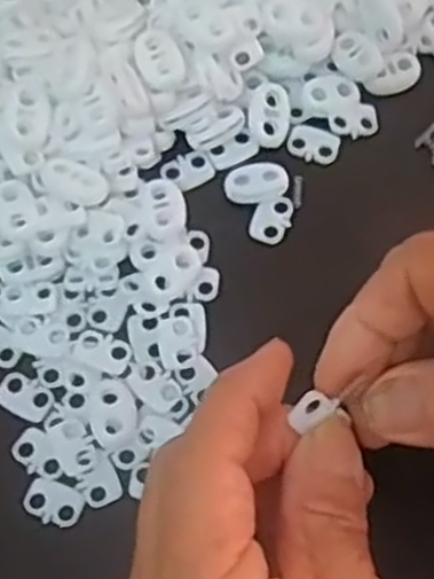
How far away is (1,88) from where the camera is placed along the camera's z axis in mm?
314

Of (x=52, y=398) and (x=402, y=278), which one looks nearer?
(x=402, y=278)

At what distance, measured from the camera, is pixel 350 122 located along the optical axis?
32.6 cm

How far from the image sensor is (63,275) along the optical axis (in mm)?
309

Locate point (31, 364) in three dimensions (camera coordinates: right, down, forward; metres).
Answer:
(-0.062, 0.026, 0.300)

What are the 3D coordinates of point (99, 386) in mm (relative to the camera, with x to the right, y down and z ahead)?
(-39, 33, 292)

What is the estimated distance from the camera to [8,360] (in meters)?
0.301

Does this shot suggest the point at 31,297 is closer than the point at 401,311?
No

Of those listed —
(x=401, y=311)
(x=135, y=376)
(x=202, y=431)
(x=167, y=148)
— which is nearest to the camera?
(x=202, y=431)

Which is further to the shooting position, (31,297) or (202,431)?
(31,297)

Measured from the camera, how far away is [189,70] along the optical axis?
1.028 feet

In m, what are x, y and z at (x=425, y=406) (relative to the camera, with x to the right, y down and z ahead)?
(0.053, 0.030, 0.217)

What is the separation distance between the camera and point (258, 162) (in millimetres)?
325

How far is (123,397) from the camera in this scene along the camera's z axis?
289mm

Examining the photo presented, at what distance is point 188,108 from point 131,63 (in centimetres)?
2.6

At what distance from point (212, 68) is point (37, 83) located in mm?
59

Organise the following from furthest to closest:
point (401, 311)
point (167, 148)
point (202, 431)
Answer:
1. point (167, 148)
2. point (401, 311)
3. point (202, 431)

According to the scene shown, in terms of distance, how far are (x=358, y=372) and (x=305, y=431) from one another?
2.1cm

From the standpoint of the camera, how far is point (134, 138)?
31.5 cm

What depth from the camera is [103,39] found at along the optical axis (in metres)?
0.312

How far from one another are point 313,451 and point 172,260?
0.104m

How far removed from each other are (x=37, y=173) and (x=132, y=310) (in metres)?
0.055
